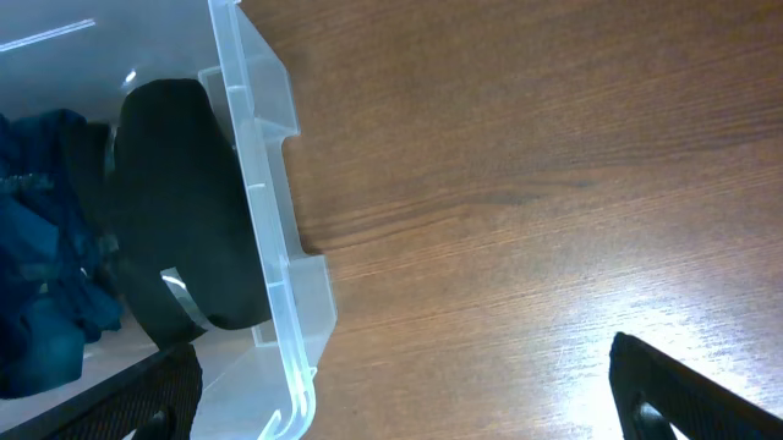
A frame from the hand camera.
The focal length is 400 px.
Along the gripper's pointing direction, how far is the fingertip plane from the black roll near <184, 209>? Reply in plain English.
The fingertips would come level with the black roll near <184, 209> after a forward move of 173 millimeters.
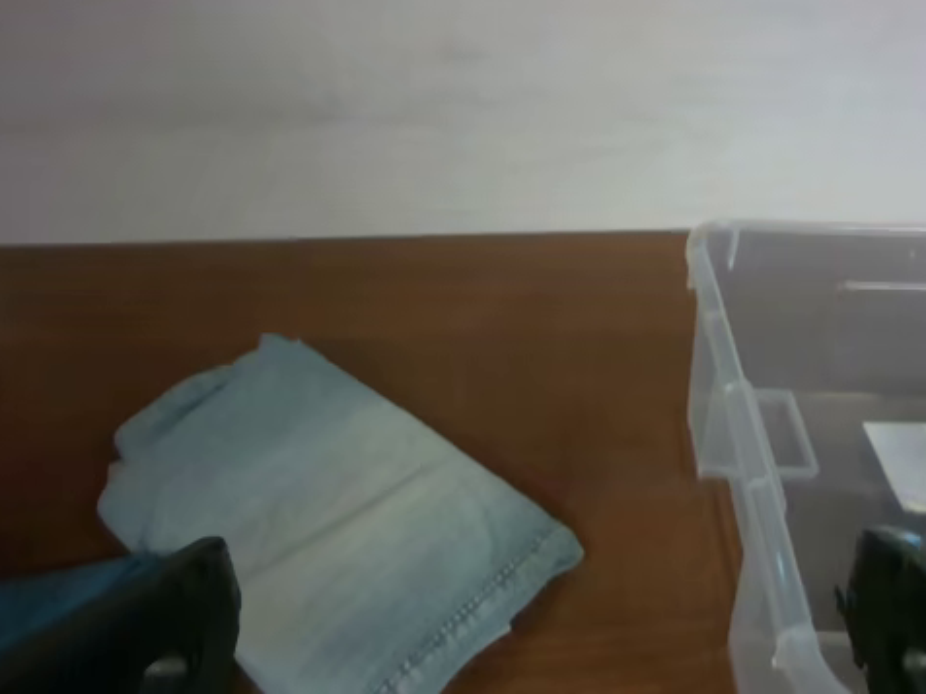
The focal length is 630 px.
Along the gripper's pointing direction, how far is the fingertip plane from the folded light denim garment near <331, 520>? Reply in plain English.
The fingertips would come level with the folded light denim garment near <331, 520> after a forward move of 191 millimeters.
